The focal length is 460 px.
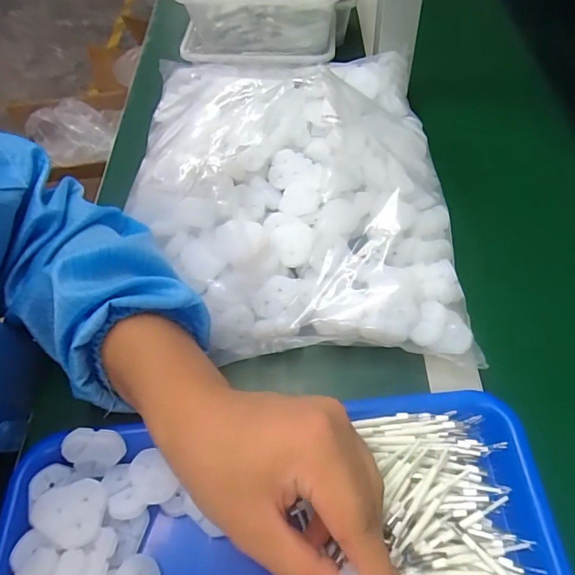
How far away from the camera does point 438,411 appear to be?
313 mm

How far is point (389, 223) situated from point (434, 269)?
0.181 ft

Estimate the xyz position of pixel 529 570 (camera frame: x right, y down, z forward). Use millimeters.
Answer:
(142, 164, 268)

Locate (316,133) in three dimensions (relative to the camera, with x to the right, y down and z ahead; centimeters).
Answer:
(3.0, -15.3, 45.1)

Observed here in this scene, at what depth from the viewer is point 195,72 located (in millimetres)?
464

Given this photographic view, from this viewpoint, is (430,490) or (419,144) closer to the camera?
(430,490)

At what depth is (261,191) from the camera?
0.417 m

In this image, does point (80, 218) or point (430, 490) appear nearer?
point (430, 490)

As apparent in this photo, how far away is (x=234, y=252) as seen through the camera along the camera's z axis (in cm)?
35.2

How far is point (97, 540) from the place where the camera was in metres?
0.287

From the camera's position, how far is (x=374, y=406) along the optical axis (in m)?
0.315

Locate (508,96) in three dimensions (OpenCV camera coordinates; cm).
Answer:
(30.1, -26.0, 59.6)

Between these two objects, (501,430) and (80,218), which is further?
(80,218)

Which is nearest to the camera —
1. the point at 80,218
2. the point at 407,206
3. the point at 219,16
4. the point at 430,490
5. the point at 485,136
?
the point at 430,490

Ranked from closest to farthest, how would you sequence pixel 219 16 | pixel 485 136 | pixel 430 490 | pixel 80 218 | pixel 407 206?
pixel 430 490 < pixel 80 218 < pixel 407 206 < pixel 219 16 < pixel 485 136

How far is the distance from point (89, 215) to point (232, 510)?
0.231 m

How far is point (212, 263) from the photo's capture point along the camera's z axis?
1.187ft

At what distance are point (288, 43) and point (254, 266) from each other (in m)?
0.272

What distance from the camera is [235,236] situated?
34.9cm

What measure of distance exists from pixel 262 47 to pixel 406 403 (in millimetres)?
388

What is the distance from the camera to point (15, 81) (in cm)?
157.5

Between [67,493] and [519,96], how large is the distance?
67.0 cm

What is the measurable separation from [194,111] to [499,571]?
16.48 inches
